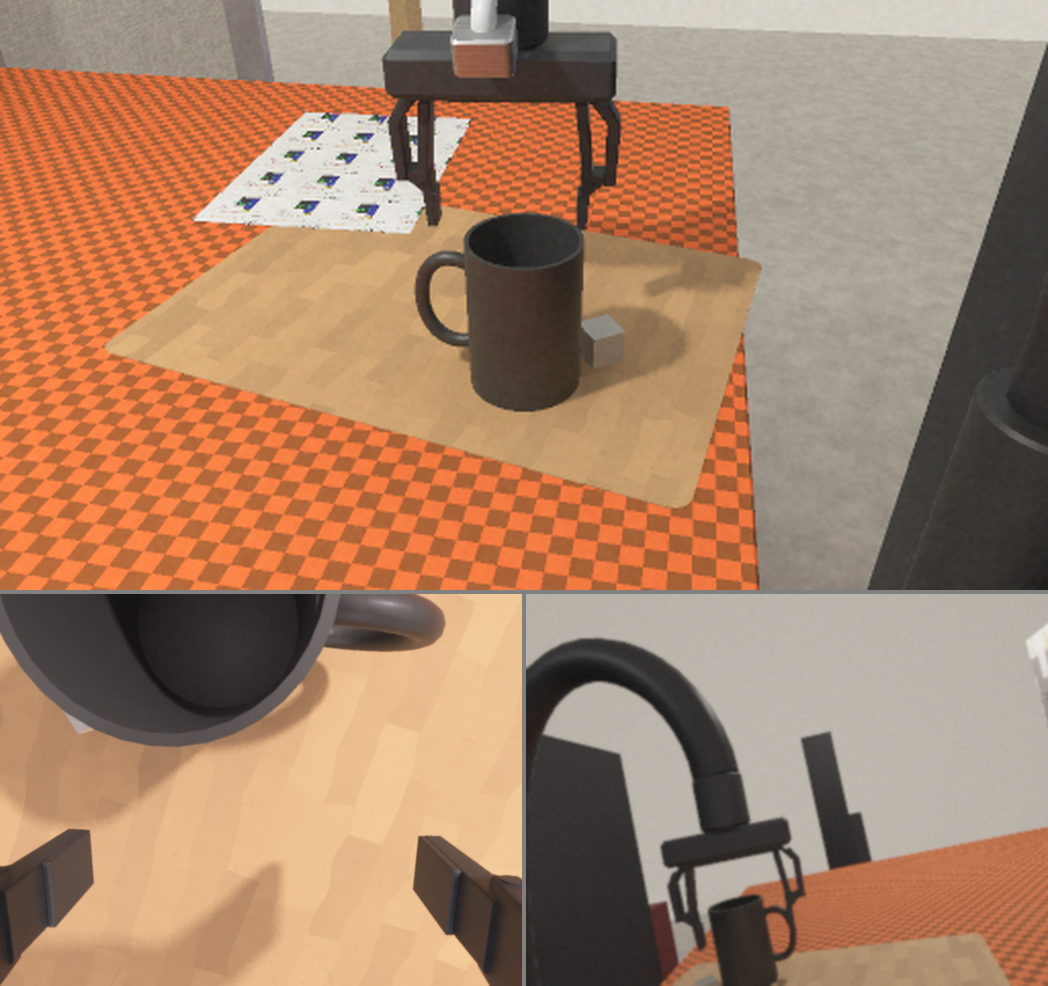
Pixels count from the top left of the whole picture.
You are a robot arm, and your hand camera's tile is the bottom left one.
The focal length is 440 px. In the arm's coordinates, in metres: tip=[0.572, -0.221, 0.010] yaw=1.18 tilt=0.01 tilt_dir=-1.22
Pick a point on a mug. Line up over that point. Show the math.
Mug: at (195, 653)
Where the gripper would land: (259, 795)
Gap right in the picture ≈ -0.029 m
Gap up in the picture ≈ 0.065 m
Picture right, in the arm's axes = (cos(yaw), sin(yaw)) = (cos(1.18), sin(1.18)) = (0.381, 0.925)
Picture up, in the arm's axes = (-sin(yaw), cos(yaw)) = (-0.925, 0.381)
Move = gap right · picture right + gap up · picture up = -0.029 · (0.381, 0.925) + 0.065 · (-0.925, 0.381) = (-0.071, -0.002) m
Goal = tip + move = (0.572, -0.221) + (-0.071, -0.002) = (0.501, -0.223) m
Distance to move = √((-0.071)² + (-0.002)²) = 0.071 m
Lined up before the move (within 0.02 m)? 0.071 ≥ 0.02, so no
